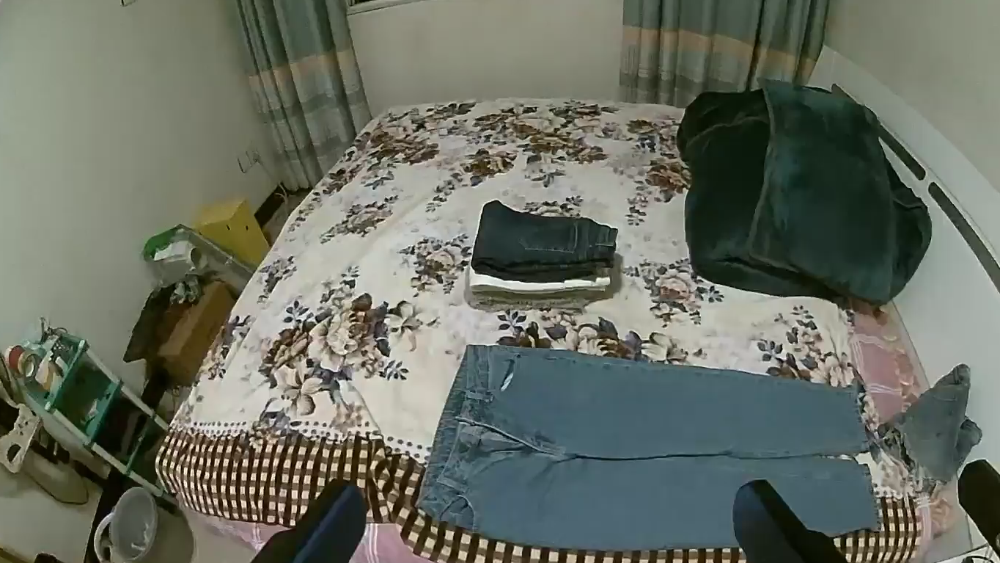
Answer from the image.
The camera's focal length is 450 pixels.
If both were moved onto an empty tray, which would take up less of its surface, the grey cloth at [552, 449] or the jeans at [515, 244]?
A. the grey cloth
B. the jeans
B
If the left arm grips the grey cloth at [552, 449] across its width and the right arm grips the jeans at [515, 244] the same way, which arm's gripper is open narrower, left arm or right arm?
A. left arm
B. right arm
B
